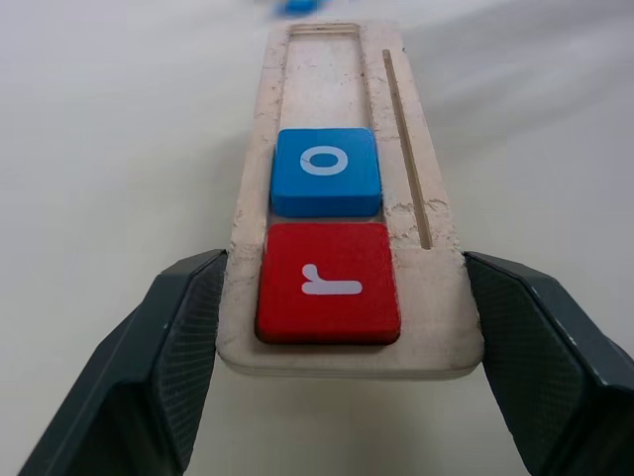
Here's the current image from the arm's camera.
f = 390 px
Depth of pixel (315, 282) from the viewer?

3.5 inches

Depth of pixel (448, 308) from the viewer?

3.5 inches

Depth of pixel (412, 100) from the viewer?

5.5 inches

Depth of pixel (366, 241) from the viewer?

3.8 inches

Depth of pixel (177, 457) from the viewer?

2.6 inches

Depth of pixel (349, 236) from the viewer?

3.9 inches

